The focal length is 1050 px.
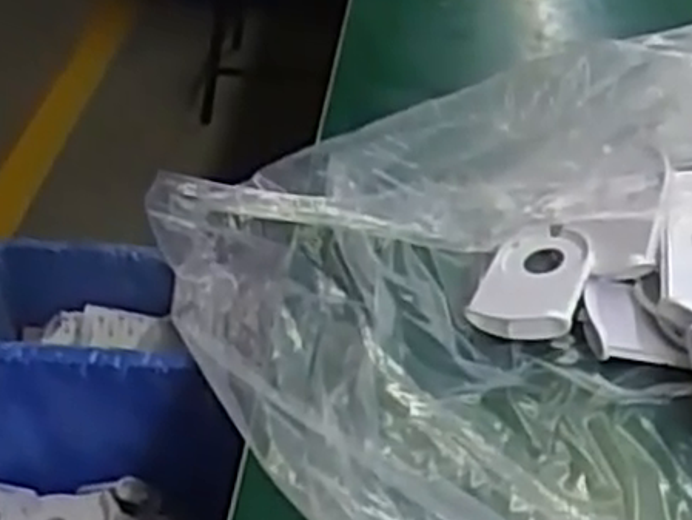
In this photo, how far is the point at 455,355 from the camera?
0.54 meters

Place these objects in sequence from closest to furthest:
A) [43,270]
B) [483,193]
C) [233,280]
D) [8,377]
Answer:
[233,280], [483,193], [8,377], [43,270]

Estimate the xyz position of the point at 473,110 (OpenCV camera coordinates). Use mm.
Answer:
(70, -82, 570)

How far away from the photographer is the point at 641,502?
495 mm

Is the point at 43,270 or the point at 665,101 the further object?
the point at 43,270

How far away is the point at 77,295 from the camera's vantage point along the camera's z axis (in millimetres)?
1533

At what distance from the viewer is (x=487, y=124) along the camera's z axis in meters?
0.58

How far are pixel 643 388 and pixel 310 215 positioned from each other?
195 mm

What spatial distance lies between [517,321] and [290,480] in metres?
0.15

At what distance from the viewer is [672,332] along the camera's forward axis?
1.830 ft

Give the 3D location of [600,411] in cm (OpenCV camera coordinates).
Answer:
(13.0, 7.7, 53.3)

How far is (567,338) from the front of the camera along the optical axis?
577 millimetres

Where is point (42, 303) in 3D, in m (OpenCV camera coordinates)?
(-0.444, 0.063, 1.532)

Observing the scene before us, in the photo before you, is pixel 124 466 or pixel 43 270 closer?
pixel 124 466

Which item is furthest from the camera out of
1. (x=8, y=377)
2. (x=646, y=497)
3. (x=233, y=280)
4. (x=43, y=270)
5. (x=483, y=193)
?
(x=43, y=270)

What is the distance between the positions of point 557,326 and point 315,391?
0.13 meters

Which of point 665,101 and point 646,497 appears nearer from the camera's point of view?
point 646,497

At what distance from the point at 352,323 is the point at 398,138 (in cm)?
10.4

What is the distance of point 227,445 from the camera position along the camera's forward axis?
96.3cm

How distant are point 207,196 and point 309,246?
99 millimetres

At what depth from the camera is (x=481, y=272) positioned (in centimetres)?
61.4

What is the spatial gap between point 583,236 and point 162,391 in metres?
0.49

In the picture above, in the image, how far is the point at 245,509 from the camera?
48.0 centimetres
